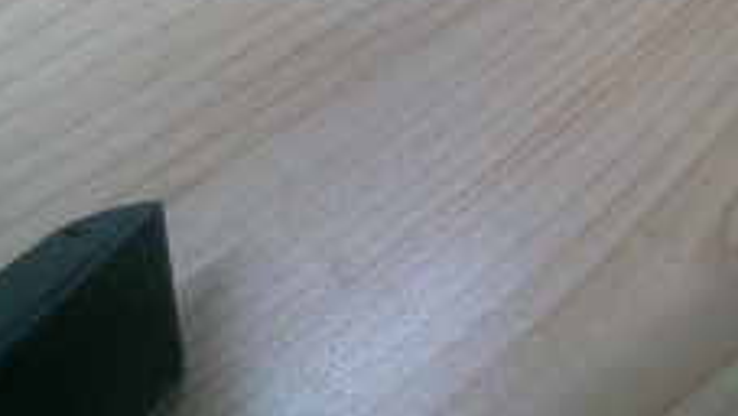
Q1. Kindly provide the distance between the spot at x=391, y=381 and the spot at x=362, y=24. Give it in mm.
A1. My estimate is 61 millimetres.

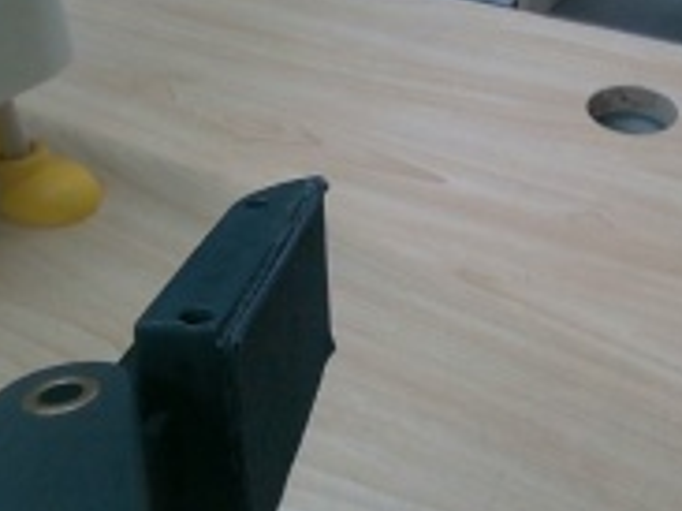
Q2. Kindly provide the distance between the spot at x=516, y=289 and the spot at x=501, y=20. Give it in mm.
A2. My estimate is 246 millimetres.

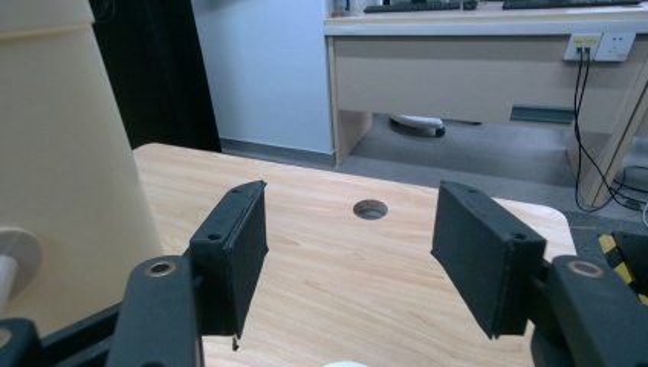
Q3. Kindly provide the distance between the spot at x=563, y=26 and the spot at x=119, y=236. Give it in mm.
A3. My estimate is 1423 millimetres.

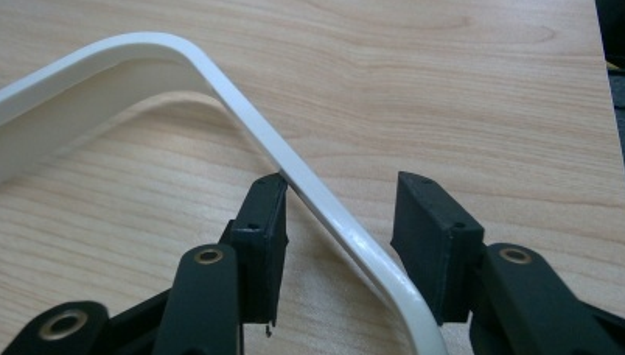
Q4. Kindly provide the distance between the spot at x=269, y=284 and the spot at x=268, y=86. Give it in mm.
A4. My estimate is 114 millimetres.

